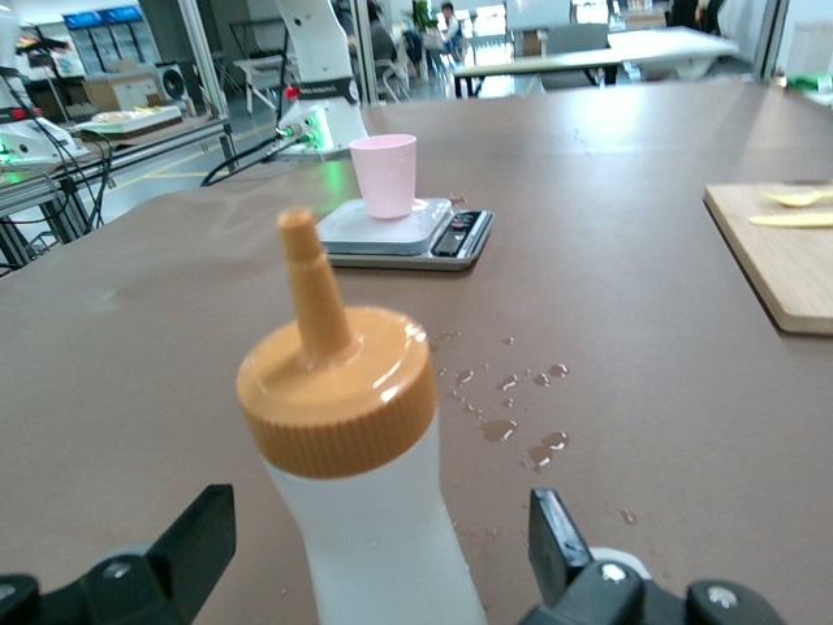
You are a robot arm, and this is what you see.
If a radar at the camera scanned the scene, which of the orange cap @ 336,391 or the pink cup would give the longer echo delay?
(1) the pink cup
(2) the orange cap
(1) the pink cup
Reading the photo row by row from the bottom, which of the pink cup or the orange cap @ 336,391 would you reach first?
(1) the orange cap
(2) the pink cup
(1) the orange cap
